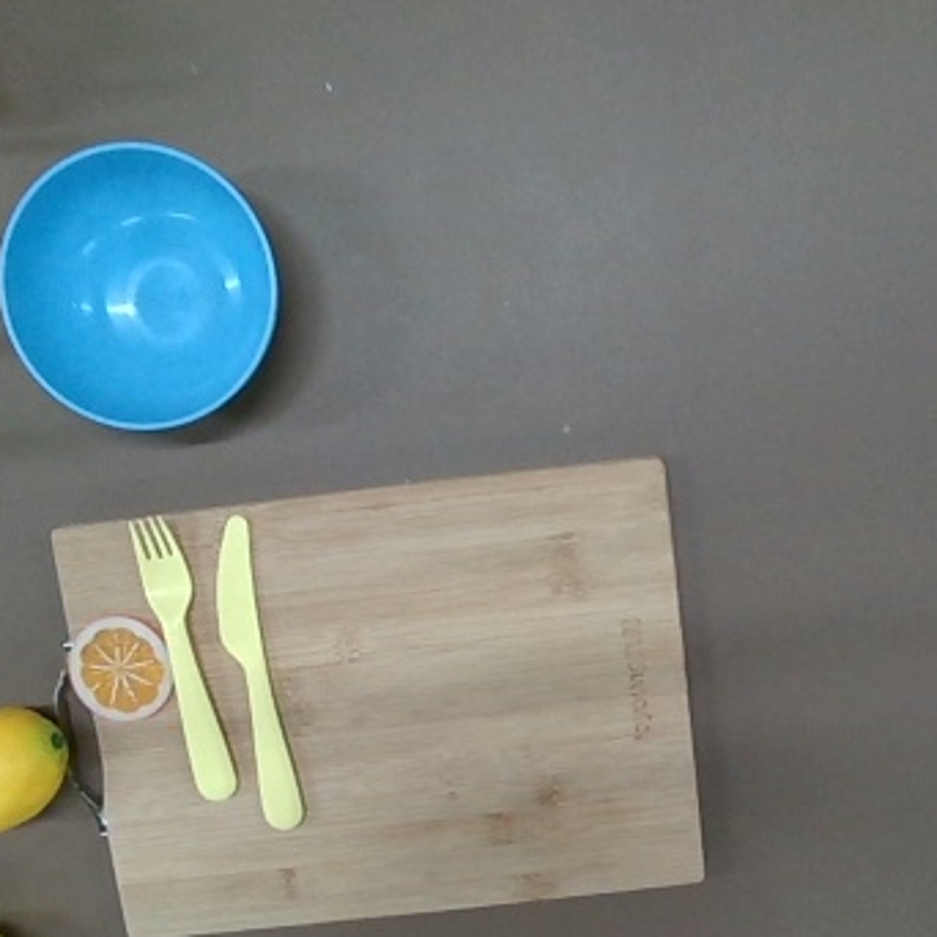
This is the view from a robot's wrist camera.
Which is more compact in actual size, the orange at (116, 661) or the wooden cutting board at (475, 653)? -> orange
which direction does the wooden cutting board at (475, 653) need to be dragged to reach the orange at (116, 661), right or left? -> left
